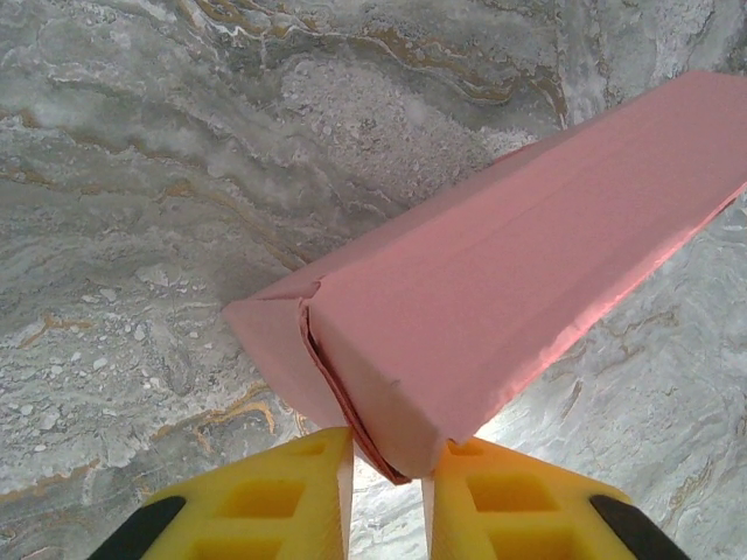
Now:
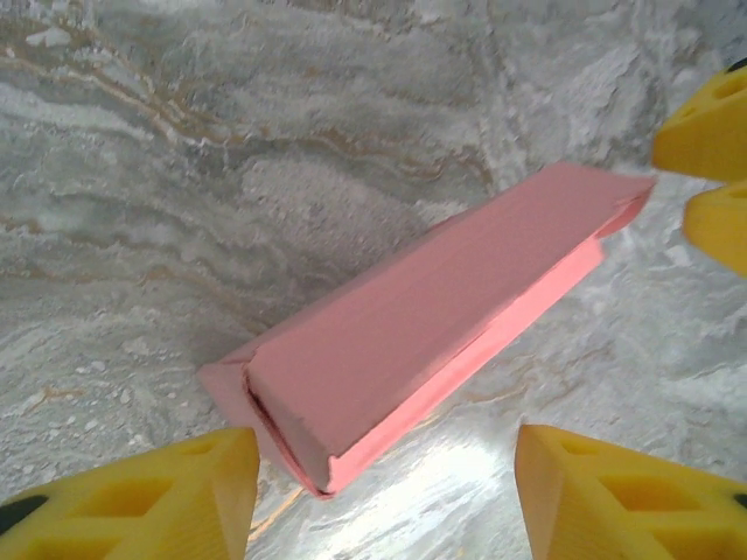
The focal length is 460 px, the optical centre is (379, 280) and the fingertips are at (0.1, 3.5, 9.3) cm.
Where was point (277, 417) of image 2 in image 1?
[347, 372]
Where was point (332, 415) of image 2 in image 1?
[440, 381]
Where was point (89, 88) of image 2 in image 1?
out of view
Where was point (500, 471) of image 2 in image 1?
[548, 440]
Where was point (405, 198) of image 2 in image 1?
[468, 123]
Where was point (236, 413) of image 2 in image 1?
[276, 362]
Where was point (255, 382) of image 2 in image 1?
[318, 324]
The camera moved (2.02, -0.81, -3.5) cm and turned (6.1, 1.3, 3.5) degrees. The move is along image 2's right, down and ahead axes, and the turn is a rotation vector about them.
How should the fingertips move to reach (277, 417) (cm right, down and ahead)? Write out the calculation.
Match in image 1: (347, 372)
Lens distortion: small
Corrected for the turn = (347, 372) rotated by (-6.1, -1.3, -3.5) degrees = (343, 427)
Parallax in x = 343 - 277 = 66 px
Pixels from centre = 343 - 379 = -36 px
Depth = (focal length * move right - pixels from centre * move ahead) / parallax = (460 * 2.02 - (-36) * (-3.5)) / 66 = (929.2 - 126) / 66 = 803.2 / 66 = 12.2 cm
Right of the camera = (x - centre x) * depth / focal length = (277 - 379) * 12.2 / 460 = -2.7 cm
Down from the camera = (y - centre y) * depth / focal length = (417 - 280) * 12.2 / 460 = 3.6 cm
From the fingertips = (right, down, depth) - fingertips = (-2.7, 3.6, 12.2) - (0.1, 3.5, 9.3) = (-2.8, 0.1, 2.9) cm
Between the fingers? no
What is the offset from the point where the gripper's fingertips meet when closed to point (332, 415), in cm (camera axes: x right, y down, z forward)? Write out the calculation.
Match in image 1: (440, 381)
Lens distortion: small
Corrected for the turn = (440, 381) rotated by (-6.1, -1.3, -3.5) degrees = (439, 430)
Parallax in x = 439 - 332 = 107 px
Pixels from centre = 439 - 379 = 60 px
Depth = (focal length * move right - pixels from centre * move ahead) / parallax = (460 * 2.02 - 60 * (-3.5)) / 107 = (929.2 - (-210)) / 107 = 1139.2 / 107 = 10.6 cm
Right of the camera = (x - centre x) * depth / focal length = (332 - 379) * 10.6 / 460 = -1.1 cm
Down from the camera = (y - centre y) * depth / focal length = (415 - 280) * 10.6 / 460 = 3.1 cm
From the fingertips = (right, down, depth) - fingertips = (-1.1, 3.1, 10.6) - (0.1, 3.5, 9.3) = (-1.2, -0.4, 1.3) cm
Between the fingers? maybe
